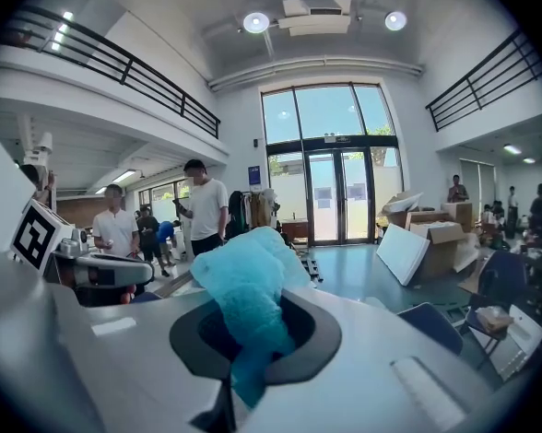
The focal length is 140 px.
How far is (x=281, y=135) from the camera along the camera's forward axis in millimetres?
3216

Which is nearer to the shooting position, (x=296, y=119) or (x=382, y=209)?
(x=382, y=209)

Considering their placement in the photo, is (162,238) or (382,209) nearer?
(382,209)

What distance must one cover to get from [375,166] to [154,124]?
14.392 feet

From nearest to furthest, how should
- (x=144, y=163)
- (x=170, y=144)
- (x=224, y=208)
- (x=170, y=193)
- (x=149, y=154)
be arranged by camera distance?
(x=224, y=208) < (x=170, y=144) < (x=149, y=154) < (x=144, y=163) < (x=170, y=193)

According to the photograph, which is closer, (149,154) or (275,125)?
(149,154)

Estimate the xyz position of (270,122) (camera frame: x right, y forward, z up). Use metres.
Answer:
(0.008, 3.227, 2.439)

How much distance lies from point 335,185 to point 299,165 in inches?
39.64

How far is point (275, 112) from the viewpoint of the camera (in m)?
3.17

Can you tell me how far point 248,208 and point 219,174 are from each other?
1.37 metres

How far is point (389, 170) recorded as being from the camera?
276.5cm

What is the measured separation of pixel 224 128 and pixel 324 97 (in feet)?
9.16

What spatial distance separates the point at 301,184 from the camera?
3.29 metres

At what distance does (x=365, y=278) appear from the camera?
1780mm

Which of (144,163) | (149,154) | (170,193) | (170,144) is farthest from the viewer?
(170,193)

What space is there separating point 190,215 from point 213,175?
2.41 metres

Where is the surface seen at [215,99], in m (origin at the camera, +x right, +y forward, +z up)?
(-1.553, 3.068, 3.348)

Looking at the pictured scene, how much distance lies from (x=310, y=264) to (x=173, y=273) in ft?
9.90

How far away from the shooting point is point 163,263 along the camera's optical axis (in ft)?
9.03

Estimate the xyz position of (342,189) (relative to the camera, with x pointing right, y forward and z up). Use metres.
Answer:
(1.696, 3.093, 0.637)

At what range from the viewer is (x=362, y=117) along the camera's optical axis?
269.5cm

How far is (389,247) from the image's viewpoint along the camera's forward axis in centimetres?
207.7

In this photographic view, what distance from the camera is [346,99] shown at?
8.954ft
